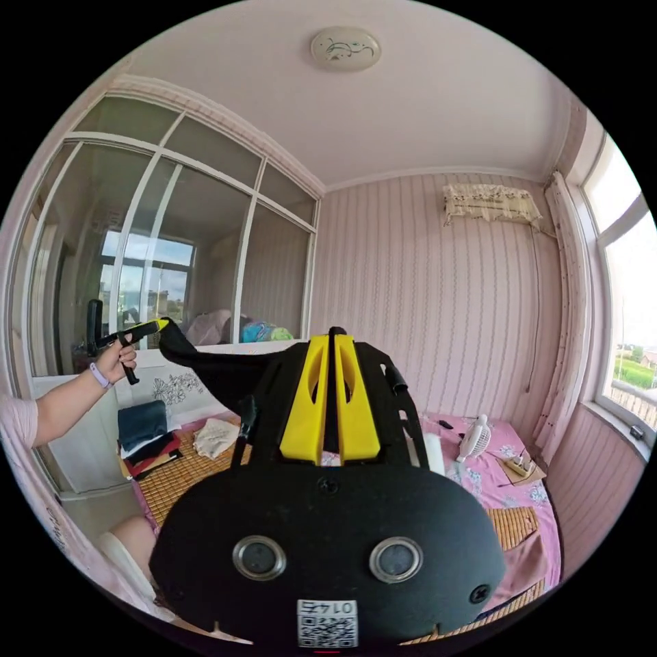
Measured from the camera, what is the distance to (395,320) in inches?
80.64

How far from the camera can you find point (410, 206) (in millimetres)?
1861

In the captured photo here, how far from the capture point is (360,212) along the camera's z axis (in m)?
2.18

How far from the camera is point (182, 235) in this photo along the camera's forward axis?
115.5 cm

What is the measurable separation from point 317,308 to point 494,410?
2.47 metres

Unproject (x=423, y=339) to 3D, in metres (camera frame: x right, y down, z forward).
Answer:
(1.002, 0.043, 1.900)

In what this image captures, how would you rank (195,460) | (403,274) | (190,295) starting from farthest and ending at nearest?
(403,274) → (190,295) → (195,460)

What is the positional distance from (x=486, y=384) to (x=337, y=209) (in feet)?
9.29

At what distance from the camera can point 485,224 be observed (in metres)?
1.43

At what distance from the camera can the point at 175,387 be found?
106.9 cm

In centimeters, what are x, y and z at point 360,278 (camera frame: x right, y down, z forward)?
(37.5, -68.6, 223.7)

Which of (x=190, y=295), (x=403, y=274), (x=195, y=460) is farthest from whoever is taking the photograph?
(x=403, y=274)

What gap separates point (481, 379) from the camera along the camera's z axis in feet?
5.18

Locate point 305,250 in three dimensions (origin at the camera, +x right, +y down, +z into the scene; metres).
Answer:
(-0.325, -1.160, 2.465)

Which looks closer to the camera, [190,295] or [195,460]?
[195,460]

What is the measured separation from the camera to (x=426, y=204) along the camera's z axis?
1757 mm

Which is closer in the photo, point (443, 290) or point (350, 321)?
point (443, 290)

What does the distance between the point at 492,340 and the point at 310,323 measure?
2.21 m

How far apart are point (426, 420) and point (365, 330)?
1192 millimetres

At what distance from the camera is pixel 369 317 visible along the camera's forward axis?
220.2cm

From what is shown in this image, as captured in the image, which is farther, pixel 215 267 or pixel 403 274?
pixel 403 274

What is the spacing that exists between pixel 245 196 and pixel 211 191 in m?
0.38

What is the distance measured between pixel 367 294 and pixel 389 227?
34.08 inches
